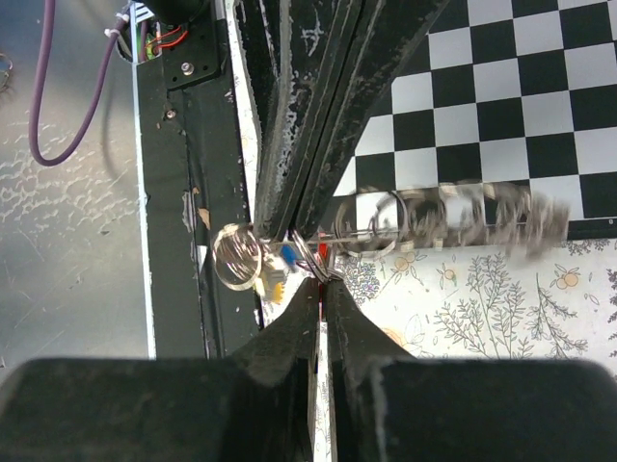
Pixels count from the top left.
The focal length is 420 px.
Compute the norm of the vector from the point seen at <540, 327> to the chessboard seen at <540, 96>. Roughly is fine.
It's about 188 mm.
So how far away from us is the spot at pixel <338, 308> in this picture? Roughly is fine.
The camera is 110 mm from the spot at pixel <338, 308>.
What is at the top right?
It is a black and white checkered board.
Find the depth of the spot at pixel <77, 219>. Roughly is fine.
I'd say 499 mm.
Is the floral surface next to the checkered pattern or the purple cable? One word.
Pattern.
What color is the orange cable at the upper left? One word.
Purple.
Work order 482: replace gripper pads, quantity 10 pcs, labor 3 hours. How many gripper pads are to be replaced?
10 pcs.
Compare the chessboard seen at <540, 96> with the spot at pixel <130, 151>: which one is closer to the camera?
The chessboard seen at <540, 96> is nearer the lens.
